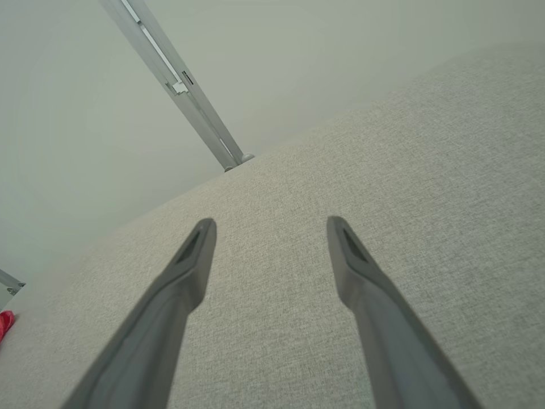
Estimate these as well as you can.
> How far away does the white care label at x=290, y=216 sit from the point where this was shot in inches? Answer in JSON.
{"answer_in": null}
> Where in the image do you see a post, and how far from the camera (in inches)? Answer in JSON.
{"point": [181, 91], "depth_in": 26.8}
